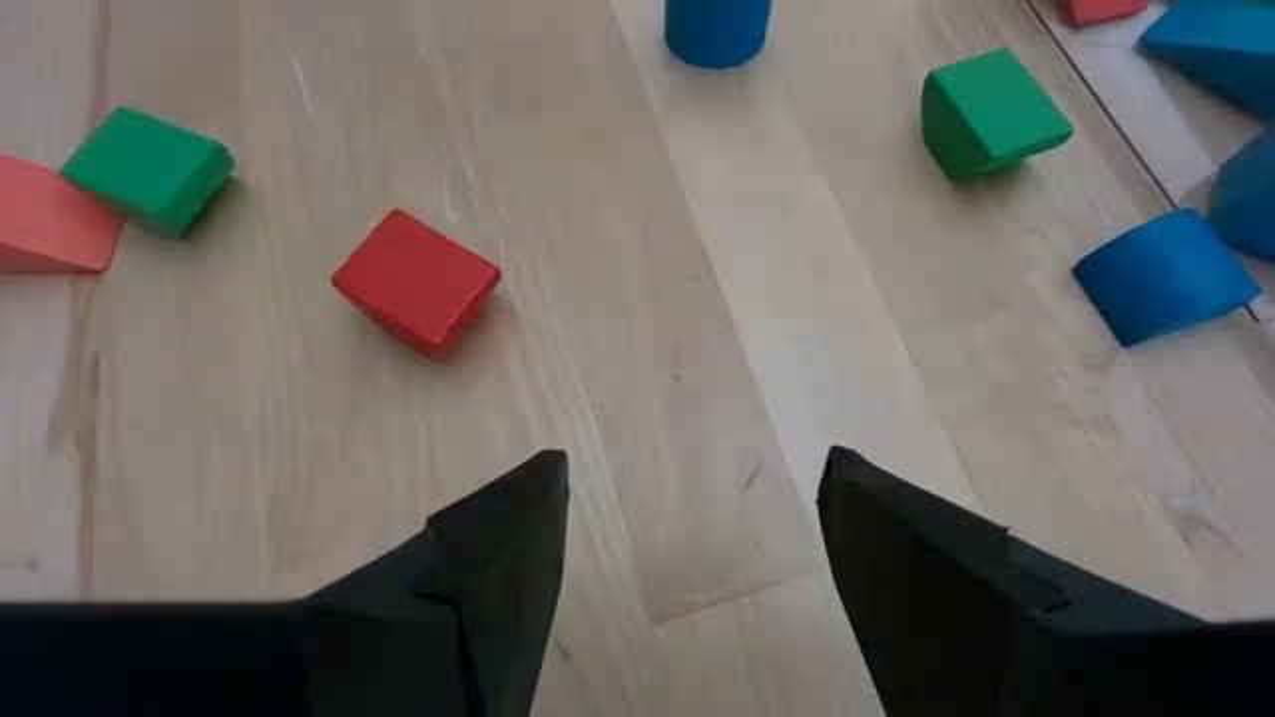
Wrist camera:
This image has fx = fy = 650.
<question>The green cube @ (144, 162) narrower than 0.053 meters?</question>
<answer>yep</answer>
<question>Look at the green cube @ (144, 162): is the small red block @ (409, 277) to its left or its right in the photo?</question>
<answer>right</answer>
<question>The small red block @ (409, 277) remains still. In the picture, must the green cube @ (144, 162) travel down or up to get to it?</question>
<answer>down</answer>
